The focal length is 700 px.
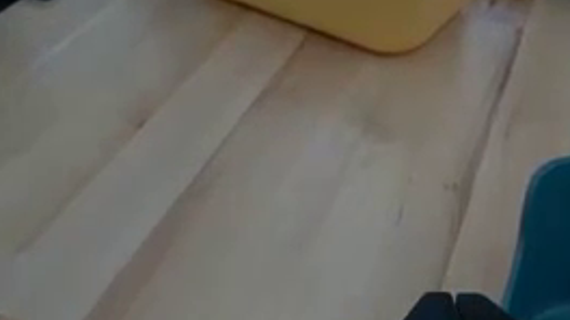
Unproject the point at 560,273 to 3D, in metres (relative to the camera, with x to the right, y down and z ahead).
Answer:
(0.117, 0.048, 0.284)

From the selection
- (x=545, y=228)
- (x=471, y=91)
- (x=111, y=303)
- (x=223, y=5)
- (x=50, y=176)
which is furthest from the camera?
(x=223, y=5)

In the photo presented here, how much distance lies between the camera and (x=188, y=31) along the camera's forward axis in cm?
48.5

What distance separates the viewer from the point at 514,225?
342 millimetres

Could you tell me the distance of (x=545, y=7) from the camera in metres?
0.516

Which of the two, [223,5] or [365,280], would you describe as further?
[223,5]

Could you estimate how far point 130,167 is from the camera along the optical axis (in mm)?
379

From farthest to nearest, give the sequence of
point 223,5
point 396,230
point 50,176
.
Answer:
point 223,5, point 50,176, point 396,230

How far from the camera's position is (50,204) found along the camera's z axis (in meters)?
0.358

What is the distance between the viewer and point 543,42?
1.567ft

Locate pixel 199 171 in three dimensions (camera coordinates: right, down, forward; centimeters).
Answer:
(-4.3, 0.7, 37.5)

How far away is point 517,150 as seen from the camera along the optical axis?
388 mm

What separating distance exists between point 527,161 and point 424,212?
0.253 feet

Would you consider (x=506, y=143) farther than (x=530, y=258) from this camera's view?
Yes

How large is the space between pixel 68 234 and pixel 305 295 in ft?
0.383

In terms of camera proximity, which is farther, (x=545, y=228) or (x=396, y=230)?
(x=396, y=230)

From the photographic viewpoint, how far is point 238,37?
478mm

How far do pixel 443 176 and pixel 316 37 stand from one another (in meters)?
0.155

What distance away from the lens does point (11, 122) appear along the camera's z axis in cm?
40.8

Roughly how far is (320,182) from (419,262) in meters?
0.072

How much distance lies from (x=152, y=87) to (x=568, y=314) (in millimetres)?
270

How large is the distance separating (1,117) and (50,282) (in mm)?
130

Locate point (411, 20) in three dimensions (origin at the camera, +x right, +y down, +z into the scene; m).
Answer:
(0.081, -0.088, 0.444)
